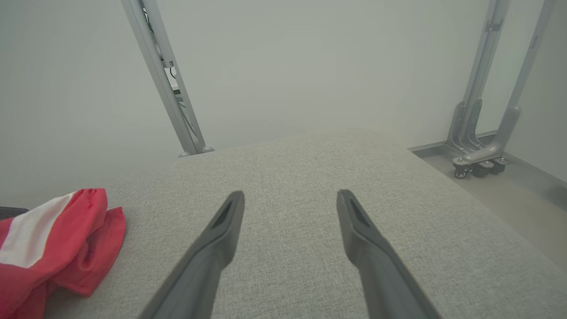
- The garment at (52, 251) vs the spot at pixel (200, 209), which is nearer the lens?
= garment at (52, 251)
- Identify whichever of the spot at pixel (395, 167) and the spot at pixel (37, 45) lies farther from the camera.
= spot at pixel (37, 45)
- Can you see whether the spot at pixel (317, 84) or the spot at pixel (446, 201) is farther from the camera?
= spot at pixel (317, 84)
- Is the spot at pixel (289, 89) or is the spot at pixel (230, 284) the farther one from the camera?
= spot at pixel (289, 89)
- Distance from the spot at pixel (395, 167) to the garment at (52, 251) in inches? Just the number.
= 14.7
